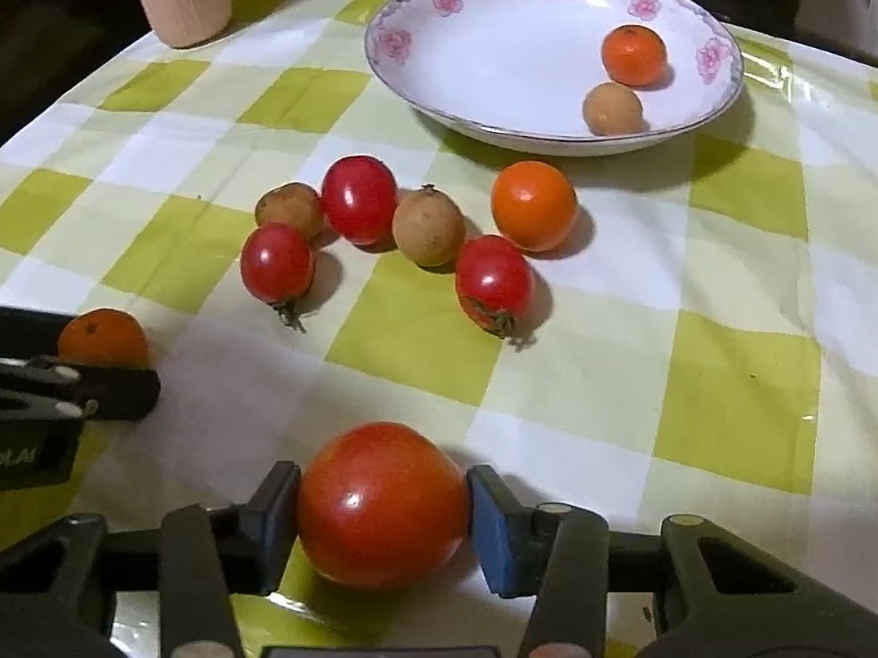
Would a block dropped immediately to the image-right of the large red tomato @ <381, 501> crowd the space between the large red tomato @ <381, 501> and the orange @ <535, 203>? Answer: Yes.
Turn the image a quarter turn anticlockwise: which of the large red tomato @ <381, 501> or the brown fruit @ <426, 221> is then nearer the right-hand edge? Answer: The large red tomato.
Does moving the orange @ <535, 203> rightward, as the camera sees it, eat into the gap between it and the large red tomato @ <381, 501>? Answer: No.
